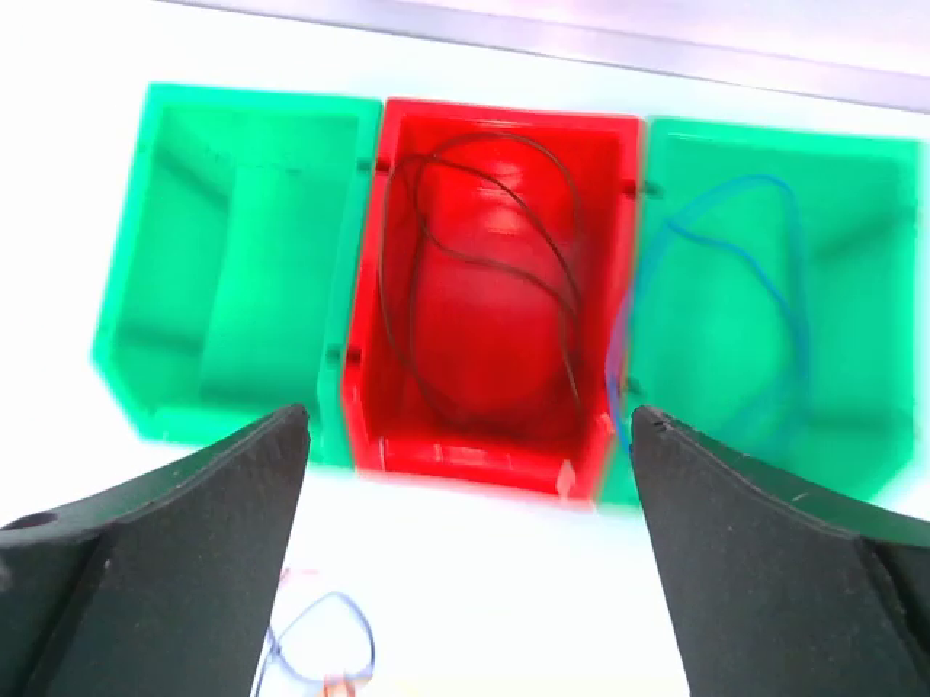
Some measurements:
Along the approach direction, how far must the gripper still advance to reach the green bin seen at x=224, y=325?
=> 0.146 m
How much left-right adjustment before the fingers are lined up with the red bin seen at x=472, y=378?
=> right: 0.002 m
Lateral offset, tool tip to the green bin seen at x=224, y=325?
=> left: 0.147 m
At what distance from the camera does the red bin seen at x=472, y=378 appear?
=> 0.322 m
